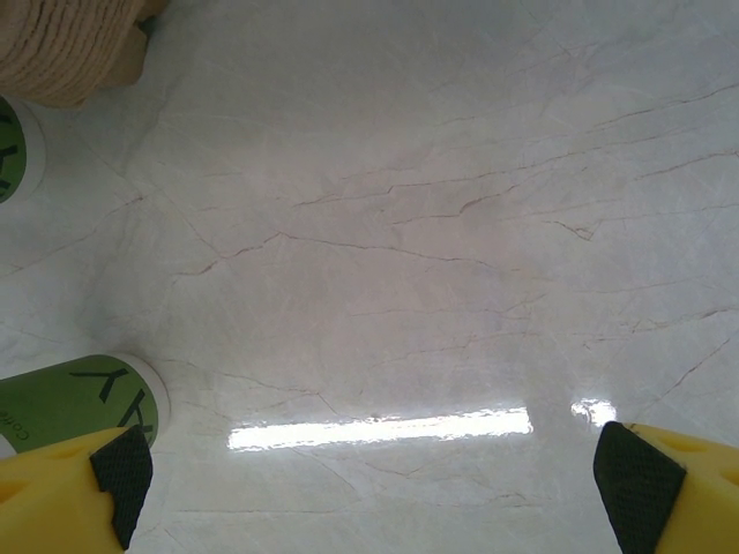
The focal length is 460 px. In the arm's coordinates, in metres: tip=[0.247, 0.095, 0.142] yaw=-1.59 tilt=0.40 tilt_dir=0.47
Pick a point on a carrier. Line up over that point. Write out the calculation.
Carrier: pixel (58, 47)
Where the gripper would land: (422, 320)
Error right in the picture ≈ -0.128 m
Error up in the picture ≈ 0.114 m
Picture right, in the arm's axes = (cos(yaw), sin(yaw)) = (cos(-1.59), sin(-1.59)) = (-0.019, -1.000)
Picture up, in the arm's axes = (-sin(yaw), cos(yaw)) = (1.000, -0.019)
Move = error right · picture right + error up · picture up = -0.128 · (-0.019, -1.000) + 0.114 · (1.000, -0.019) = (0.116, 0.126) m
Goal = tip + move = (0.247, 0.095) + (0.116, 0.126) = (0.363, 0.221) m
Distance to move = √(0.116² + 0.126²) = 0.171 m
Lined up already (within 0.02 m)? 0.171 ≥ 0.02, so no
